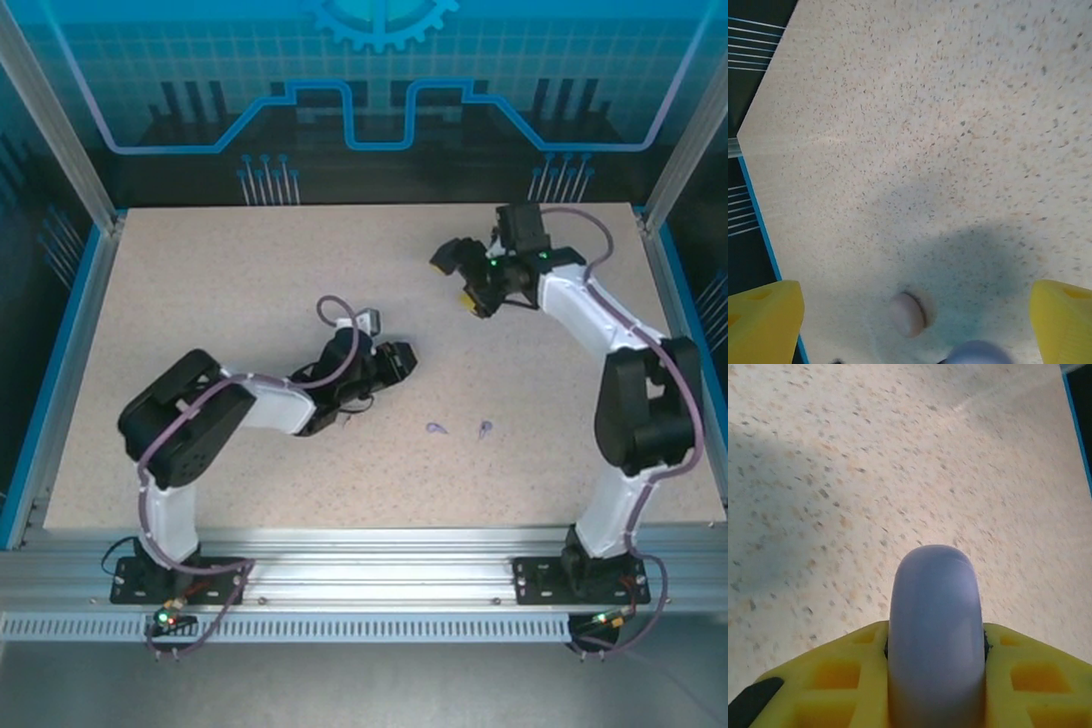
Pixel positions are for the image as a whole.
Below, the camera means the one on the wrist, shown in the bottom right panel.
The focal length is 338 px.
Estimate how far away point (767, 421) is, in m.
0.140
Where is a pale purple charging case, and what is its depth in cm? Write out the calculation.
Pixel: (935, 598)
Edges: (888, 636), (984, 636)
Apparent size = 984 − 888 = 96 px
Real size ≈ 2.1 cm
Depth = focal length × real size ÷ apparent size = 338 × 2.1 ÷ 96 = 7.4 cm
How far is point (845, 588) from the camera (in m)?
0.151
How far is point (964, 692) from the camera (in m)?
0.066
